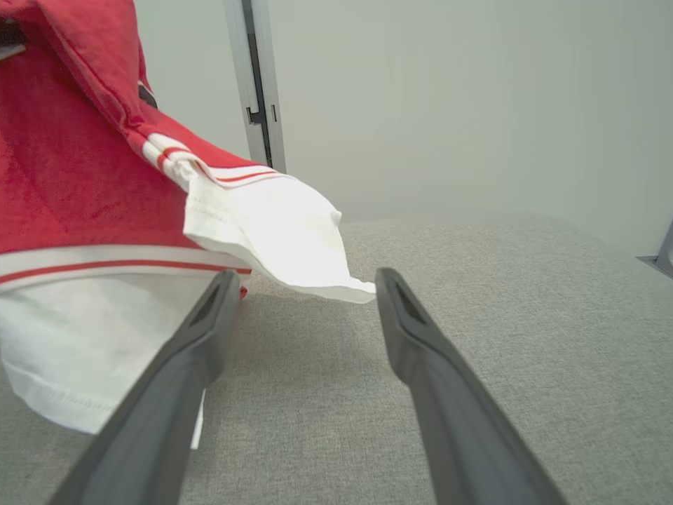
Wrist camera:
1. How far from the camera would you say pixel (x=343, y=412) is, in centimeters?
It's roughly 23.1 centimeters from the lens.
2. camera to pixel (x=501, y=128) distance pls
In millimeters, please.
The camera is 811 millimeters from pixel (x=501, y=128).
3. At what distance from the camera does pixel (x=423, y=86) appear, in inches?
Looks like 30.0 inches.
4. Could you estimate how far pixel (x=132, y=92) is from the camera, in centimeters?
About 15.1 centimeters.
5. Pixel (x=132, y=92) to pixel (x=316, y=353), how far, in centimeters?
About 21.4 centimeters, straight-line.
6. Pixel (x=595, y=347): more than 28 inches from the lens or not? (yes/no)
no
